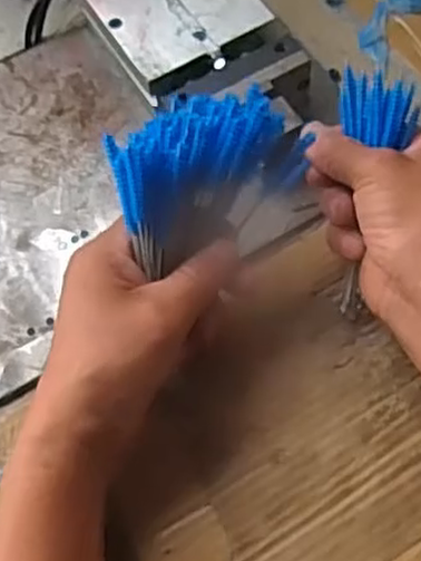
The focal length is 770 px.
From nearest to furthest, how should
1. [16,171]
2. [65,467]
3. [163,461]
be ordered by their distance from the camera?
1. [65,467]
2. [163,461]
3. [16,171]

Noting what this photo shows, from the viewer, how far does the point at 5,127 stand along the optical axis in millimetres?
523

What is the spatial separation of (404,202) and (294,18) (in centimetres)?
24.2

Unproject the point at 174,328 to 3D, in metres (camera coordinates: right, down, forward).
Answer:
(-0.017, 0.023, 0.374)

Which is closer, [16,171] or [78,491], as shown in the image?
[78,491]

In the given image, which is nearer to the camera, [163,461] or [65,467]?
[65,467]

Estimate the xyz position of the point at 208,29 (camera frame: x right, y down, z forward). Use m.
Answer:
(-0.001, -0.163, 0.494)

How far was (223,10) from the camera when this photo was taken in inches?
19.62

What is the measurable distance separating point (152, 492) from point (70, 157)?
0.224 meters

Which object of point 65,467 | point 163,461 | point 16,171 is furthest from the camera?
point 16,171

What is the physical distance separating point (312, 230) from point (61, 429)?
0.201 meters

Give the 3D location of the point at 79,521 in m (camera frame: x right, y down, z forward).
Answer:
(-0.058, 0.107, 0.351)

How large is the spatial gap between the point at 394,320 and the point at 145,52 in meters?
0.239

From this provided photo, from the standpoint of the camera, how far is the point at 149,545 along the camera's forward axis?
15.64 inches

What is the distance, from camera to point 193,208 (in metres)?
0.388

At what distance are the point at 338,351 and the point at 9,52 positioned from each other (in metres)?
0.325

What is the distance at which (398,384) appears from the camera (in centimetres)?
42.2

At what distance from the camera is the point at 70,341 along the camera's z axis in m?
0.366

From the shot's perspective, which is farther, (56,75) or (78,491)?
(56,75)

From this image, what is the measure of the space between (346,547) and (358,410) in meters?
0.071

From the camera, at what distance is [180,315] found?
1.235ft

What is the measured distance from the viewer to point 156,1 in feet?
1.670

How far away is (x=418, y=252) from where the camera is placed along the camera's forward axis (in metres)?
0.362
